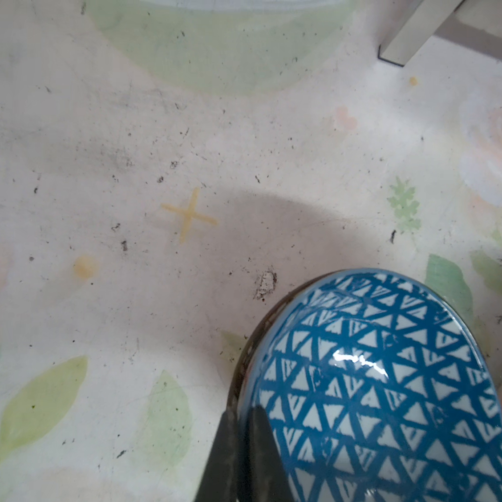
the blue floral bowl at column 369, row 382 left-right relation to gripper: right
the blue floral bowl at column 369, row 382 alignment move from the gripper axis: 6cm right; 2cm down
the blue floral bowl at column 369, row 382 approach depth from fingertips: 4cm
